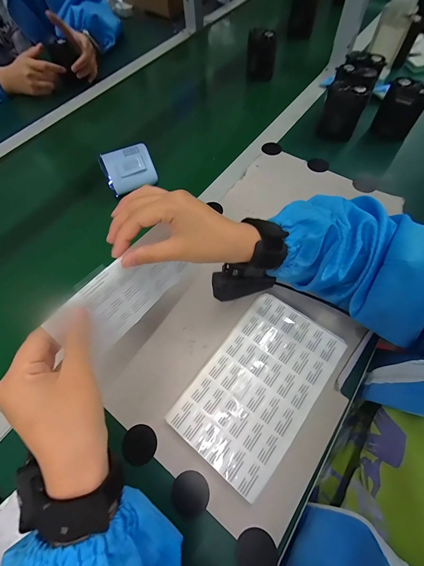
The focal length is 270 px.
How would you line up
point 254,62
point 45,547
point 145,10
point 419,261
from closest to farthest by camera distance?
point 45,547
point 419,261
point 254,62
point 145,10

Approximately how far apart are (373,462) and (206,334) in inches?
8.15

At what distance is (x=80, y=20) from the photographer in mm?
708

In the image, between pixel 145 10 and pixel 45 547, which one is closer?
pixel 45 547

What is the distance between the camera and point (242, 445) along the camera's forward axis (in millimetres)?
277

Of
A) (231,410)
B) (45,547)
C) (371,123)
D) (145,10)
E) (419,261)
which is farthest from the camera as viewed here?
(145,10)

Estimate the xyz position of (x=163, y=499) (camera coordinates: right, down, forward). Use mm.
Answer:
(-48, 215, 265)

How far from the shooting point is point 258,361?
1.036 feet

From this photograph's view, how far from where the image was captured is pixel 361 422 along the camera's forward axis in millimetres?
308

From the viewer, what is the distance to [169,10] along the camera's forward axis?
0.840 metres

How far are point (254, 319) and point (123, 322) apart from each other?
16.4 cm

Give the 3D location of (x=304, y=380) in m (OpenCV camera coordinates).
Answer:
(0.106, 0.111, 0.305)

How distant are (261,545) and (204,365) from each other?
6.75 inches

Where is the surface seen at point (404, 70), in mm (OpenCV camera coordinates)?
(501, -550, 693)

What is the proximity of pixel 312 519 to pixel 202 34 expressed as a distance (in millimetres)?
1165

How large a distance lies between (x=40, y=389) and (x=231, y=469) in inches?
7.82

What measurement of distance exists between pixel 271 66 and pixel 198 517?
0.839 m

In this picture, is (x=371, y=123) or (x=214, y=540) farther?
(x=371, y=123)

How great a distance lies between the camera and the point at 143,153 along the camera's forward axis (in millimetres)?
454

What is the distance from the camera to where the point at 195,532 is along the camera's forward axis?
253 millimetres

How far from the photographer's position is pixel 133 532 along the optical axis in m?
0.191

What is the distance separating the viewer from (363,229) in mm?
278

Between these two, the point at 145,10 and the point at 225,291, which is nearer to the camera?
the point at 225,291
